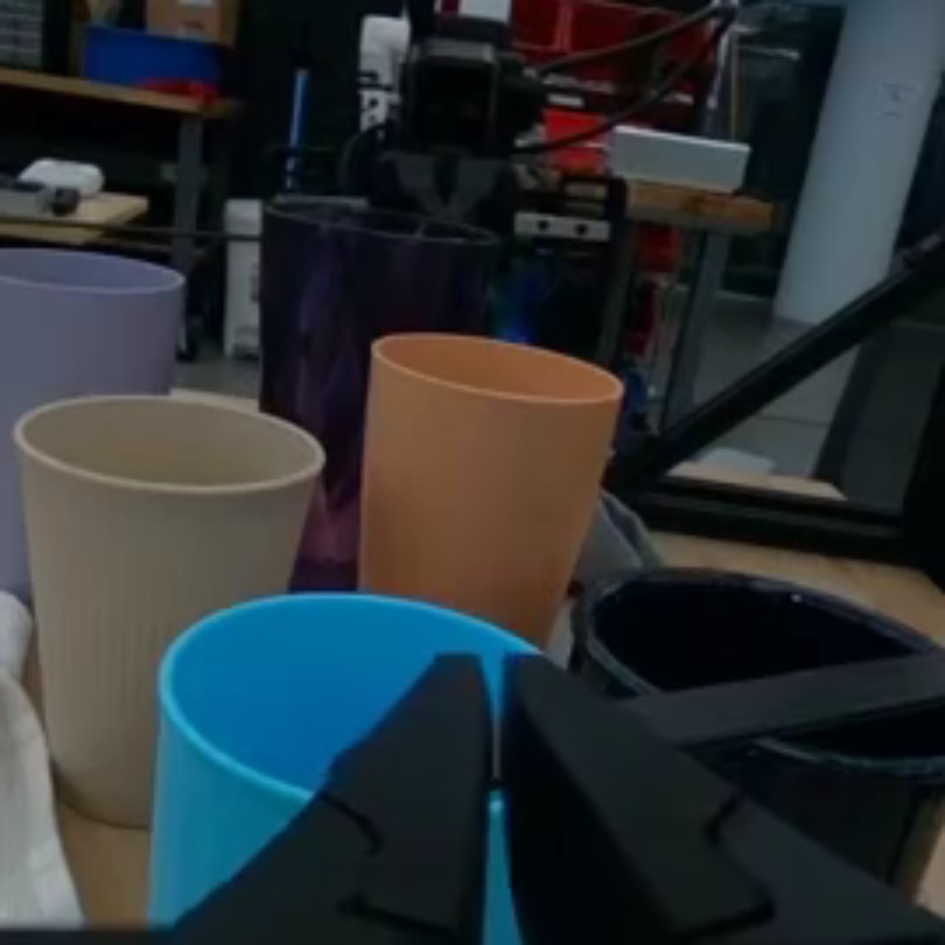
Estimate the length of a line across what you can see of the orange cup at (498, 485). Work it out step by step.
True span ≈ 7.0 cm
Opposite edges: (366, 451), (593, 510)
Apparent span = √((593 − 366)² + (510 − 451)²) = 235 px
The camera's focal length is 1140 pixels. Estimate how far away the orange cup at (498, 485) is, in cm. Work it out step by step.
Distance = focal length × true span / apparent span = 1140 × 7.0 / 235 = 34.0 cm
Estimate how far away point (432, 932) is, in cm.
5.8
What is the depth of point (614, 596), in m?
0.316
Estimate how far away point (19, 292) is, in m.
0.366
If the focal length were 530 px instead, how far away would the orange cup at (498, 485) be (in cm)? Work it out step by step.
Distance = focal length × true span / apparent span = 530 × 7.0 / 235 = 15.8 cm
